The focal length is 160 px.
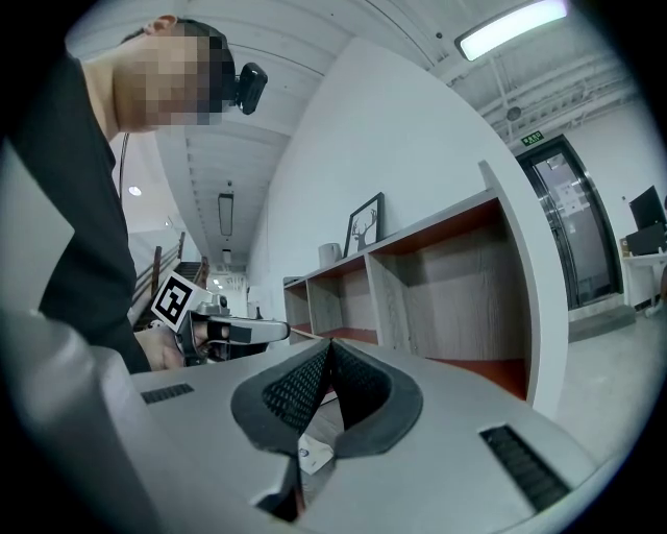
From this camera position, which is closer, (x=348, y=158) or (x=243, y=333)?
(x=243, y=333)

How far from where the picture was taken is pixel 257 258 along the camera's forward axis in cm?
249.8

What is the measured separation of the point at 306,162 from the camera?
3.129 feet

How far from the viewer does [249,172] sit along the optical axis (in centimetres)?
177.4

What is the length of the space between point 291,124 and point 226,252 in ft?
11.602

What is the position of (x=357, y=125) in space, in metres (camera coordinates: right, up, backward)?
(0.102, 0.584, -0.535)

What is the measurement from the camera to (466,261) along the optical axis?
0.879ft

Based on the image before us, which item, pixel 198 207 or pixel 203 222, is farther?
pixel 203 222

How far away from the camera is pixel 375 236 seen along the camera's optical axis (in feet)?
1.306

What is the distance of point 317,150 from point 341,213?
1.771 ft

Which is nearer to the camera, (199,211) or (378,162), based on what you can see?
(378,162)

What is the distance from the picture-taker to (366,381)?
0.074 m

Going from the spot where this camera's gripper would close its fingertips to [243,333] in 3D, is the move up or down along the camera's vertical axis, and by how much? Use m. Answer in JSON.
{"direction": "down", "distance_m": 0.035}

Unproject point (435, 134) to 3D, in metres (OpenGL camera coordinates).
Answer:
(0.261, 0.335, -0.294)

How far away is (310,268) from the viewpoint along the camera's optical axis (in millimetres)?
840

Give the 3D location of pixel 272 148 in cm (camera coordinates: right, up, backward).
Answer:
(-71.2, 133.8, -152.1)

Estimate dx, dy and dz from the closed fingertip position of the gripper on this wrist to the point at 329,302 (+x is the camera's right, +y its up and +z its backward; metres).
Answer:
(-0.009, -0.099, -0.493)

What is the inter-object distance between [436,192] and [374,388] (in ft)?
1.323

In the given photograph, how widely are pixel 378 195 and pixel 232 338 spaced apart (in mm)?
492

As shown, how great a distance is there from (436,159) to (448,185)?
0.266 feet

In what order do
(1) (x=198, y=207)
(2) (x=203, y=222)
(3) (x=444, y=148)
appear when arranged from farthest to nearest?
(2) (x=203, y=222) > (1) (x=198, y=207) > (3) (x=444, y=148)

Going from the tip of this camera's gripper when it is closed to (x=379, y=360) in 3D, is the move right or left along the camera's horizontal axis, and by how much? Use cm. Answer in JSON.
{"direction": "right", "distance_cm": 3.2}

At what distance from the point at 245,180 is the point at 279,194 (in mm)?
919

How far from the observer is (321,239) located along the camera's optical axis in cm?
74.7

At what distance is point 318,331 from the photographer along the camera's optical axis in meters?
0.542

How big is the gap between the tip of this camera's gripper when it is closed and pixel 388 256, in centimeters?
30.4

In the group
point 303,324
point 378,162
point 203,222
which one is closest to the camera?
point 378,162
